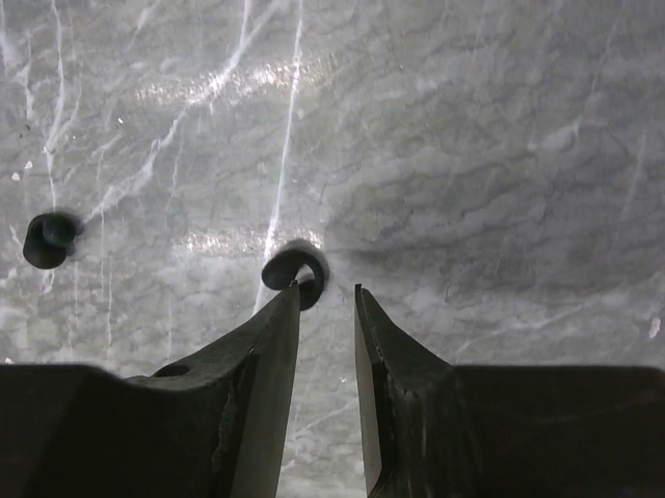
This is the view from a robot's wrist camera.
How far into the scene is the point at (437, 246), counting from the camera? 16.0 cm from the camera.
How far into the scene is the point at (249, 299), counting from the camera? 18.7 cm from the camera.
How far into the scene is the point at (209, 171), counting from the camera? 16.8 cm from the camera.
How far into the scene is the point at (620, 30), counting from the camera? 12.3 cm from the camera.
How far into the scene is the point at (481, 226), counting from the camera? 15.4 cm from the camera.
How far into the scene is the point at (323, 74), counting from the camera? 14.5 cm from the camera.
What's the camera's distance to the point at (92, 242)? Roughly 19.3 cm from the viewpoint.
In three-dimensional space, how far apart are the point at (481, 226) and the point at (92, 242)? They're about 17.6 cm apart.
